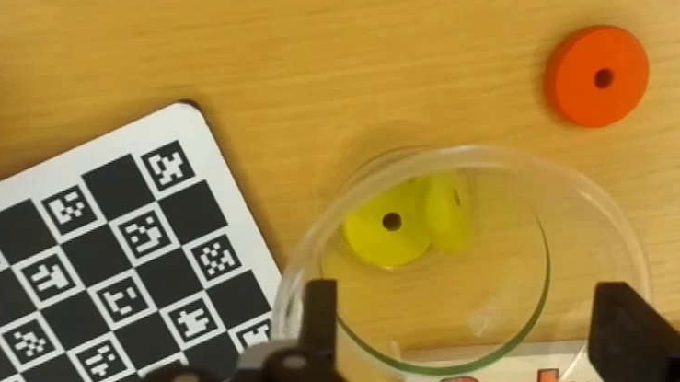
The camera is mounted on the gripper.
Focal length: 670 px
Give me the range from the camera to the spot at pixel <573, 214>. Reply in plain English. About 27.6 centimetres from the camera.
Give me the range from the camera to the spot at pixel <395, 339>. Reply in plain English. About 28.6 centimetres from the camera.
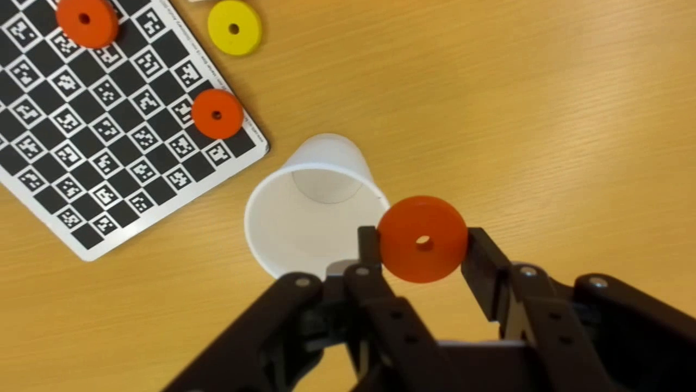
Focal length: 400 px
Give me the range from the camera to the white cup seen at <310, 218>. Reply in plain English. About 31.8 centimetres from the camera.
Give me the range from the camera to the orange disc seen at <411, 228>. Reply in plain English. About 16.1 centimetres from the camera.
